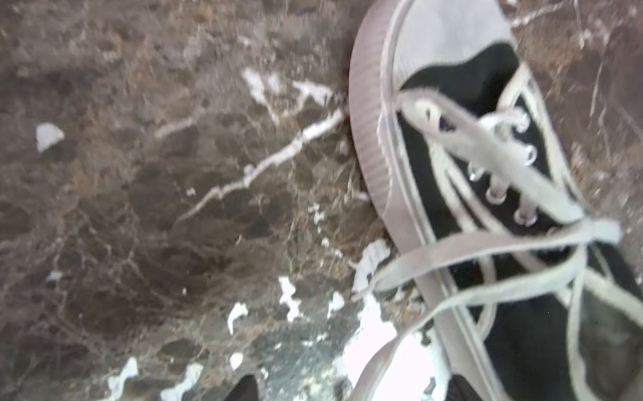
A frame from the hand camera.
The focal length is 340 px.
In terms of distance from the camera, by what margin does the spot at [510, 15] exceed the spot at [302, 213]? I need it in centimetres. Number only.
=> 4.4
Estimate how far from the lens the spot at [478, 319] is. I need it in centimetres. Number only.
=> 14.3
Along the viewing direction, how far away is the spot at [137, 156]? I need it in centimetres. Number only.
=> 15.3
